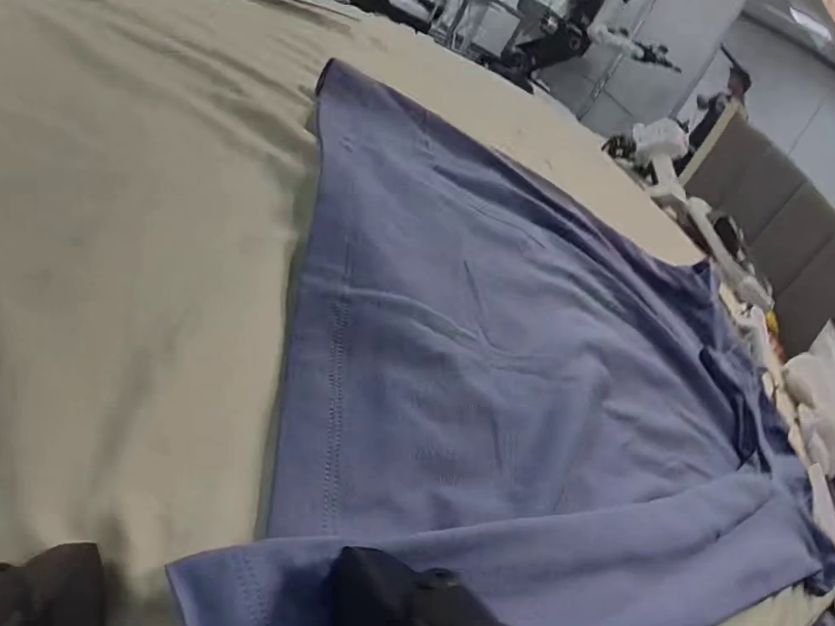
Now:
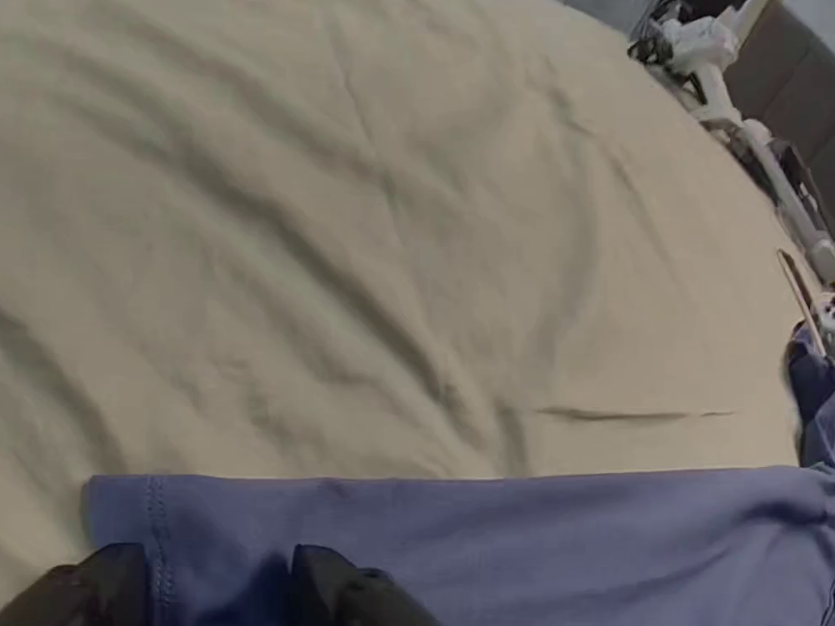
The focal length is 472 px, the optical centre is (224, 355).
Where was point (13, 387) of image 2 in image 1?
[280, 99]
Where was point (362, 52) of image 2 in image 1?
[406, 79]
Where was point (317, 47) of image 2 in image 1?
[384, 71]
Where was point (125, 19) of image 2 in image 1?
[289, 33]
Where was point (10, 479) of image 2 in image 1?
[284, 113]
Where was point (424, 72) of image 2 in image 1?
[437, 95]
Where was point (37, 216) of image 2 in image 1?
[276, 72]
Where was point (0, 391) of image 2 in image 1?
[275, 98]
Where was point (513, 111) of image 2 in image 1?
[485, 122]
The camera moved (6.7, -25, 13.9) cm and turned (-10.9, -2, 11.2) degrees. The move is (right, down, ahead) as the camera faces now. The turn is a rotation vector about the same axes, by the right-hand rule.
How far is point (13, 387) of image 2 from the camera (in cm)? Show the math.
Same point in image 1: (280, 99)
Lens distortion: too large to triangulate
Depth by eye ≈ 12.2 cm
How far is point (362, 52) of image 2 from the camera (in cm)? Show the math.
Same point in image 1: (406, 79)
Lens distortion: too large to triangulate
Depth by eye ≈ 24.1 cm
